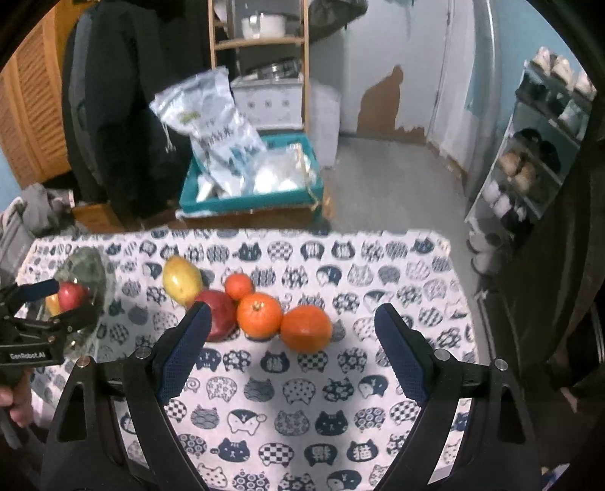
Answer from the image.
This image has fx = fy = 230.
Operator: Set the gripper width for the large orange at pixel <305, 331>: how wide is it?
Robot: 6.5cm.
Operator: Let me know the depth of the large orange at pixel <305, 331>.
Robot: 26.9cm.
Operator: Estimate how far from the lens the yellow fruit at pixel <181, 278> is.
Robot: 30.2cm.
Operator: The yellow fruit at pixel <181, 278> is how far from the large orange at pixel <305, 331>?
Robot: 18.5cm.
